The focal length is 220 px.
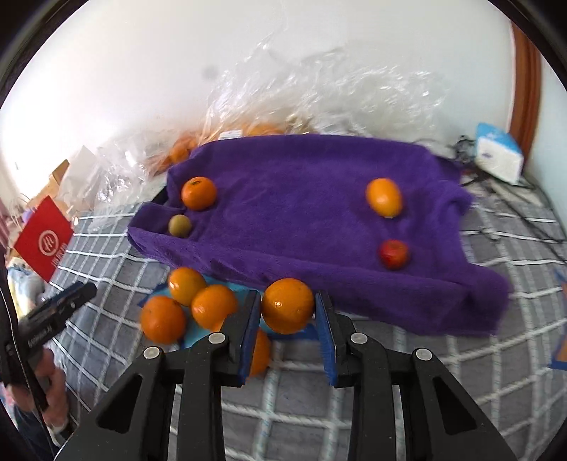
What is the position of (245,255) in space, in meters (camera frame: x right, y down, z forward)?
(-0.030, 0.010, 0.150)

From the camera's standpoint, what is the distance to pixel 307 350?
13.4cm

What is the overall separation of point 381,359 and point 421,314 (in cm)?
7.6

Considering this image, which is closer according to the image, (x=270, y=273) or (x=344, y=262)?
(x=270, y=273)

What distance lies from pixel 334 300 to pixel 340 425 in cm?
8.6

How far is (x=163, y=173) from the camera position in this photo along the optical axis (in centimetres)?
36.4

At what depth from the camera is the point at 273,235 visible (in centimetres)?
20.3

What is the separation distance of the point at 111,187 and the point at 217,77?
30.3cm

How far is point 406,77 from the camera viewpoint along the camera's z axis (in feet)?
0.70

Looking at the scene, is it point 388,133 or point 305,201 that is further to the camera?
point 388,133

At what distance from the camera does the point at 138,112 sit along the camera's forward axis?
39.4 centimetres

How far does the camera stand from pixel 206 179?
23.6cm

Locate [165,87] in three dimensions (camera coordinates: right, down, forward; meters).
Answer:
(-0.283, -0.353, 0.349)

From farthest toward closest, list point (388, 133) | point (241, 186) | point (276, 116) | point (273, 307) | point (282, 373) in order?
1. point (276, 116)
2. point (388, 133)
3. point (241, 186)
4. point (282, 373)
5. point (273, 307)

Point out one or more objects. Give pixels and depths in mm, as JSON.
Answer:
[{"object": "orange", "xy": [288, 305], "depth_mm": 103}]

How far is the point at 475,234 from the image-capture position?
16.1 centimetres

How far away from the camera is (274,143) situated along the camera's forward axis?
0.941 feet

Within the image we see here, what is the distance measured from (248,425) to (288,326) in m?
0.08
